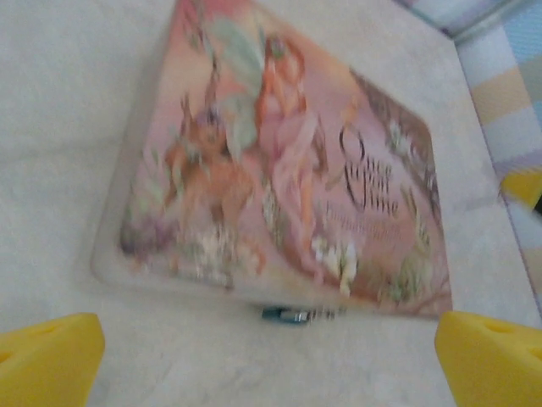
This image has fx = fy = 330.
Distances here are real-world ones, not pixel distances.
Q1. Distance, the point at x=237, y=124 to the point at x=481, y=353?
A1. About 14.0 cm apart.

Q2. How far off is the point at x=303, y=231 from the point at x=219, y=290?
A2. About 5.8 cm, straight-line.

Q3. does the camera sit more than 100 cm from the point at x=439, y=87
A3. No

Q4. what is distance of the point at x=73, y=97 to the camera
A4. The point at x=73, y=97 sits about 21.3 cm away.

